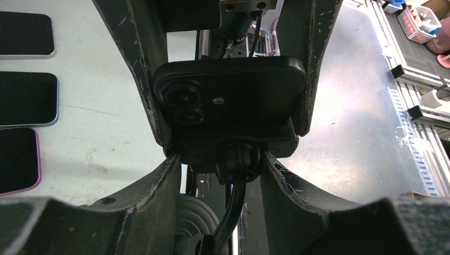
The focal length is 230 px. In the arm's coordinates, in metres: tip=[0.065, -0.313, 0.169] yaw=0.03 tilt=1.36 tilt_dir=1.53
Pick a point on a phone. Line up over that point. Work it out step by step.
Phone: pixel (28, 88)
Going straight down, the gripper lands at: (222, 155)
Offset right in the picture ≈ -0.193 m
Offset up in the picture ≈ 0.112 m
Picture right, in the arm's axes = (cos(yaw), sin(yaw)) = (cos(0.03), sin(0.03)) = (1.000, 0.030)
Picture up, in the arm's axes = (-sin(yaw), cos(yaw)) = (-0.030, 1.000)
Move = offset right × picture right + offset up × picture up = -0.193 × (1.000, 0.030) + 0.112 × (-0.030, 1.000) = (-0.196, 0.106) m
Target = tip + move = (0.065, -0.313) + (-0.196, 0.106) = (-0.131, -0.207) m
Length of the move = √((-0.196)² + 0.106²) = 0.223 m
Lined up before moving (within 0.02 m)? 0.223 ≥ 0.02, so no
